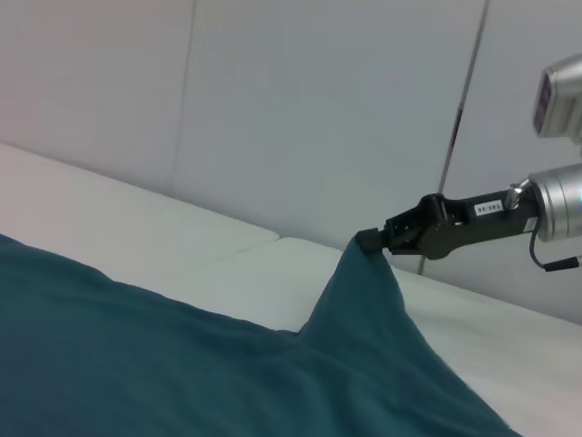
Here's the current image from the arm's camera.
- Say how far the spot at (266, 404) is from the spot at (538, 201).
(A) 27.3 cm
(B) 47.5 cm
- A
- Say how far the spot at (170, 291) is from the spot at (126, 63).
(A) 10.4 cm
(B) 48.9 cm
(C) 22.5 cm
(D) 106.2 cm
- B
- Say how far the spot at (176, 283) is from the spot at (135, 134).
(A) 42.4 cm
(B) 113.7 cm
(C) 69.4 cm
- A
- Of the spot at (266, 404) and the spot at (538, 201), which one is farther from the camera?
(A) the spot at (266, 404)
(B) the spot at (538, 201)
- B
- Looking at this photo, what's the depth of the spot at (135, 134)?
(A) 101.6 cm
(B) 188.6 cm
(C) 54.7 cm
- A
